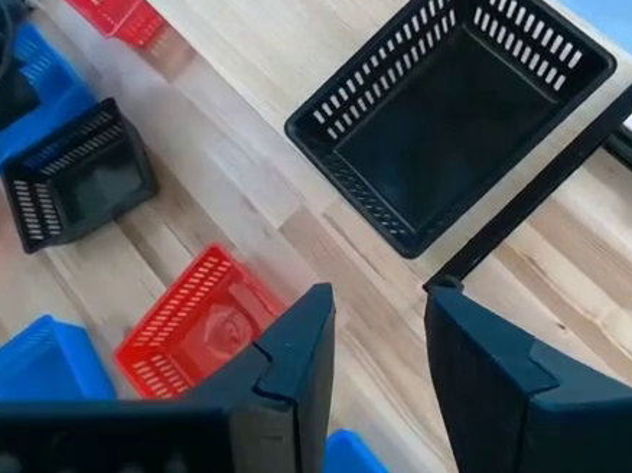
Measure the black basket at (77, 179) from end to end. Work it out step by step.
True size ≈ 16.0 cm
Edges: (14, 216), (141, 140)
Size in the image = √((141 - 14)² + (216 - 140)²) = 148 px
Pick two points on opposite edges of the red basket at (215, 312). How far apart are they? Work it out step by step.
True size ≈ 15.0 cm
Edges: (135, 389), (250, 274)
Size in the image = √((250 - 135)² + (389 - 274)²) = 163 px
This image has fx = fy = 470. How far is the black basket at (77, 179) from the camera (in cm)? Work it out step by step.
Distance = focal length × true size / size in the image = 470 × 16.0 / 148 = 50.8 cm
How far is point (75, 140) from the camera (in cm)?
52.2
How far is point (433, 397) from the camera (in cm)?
43.2
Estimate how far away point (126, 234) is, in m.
0.52
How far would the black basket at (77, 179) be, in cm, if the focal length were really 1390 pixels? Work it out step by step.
Distance = focal length × true size / size in the image = 1390 × 16.0 / 148 = 150.3 cm
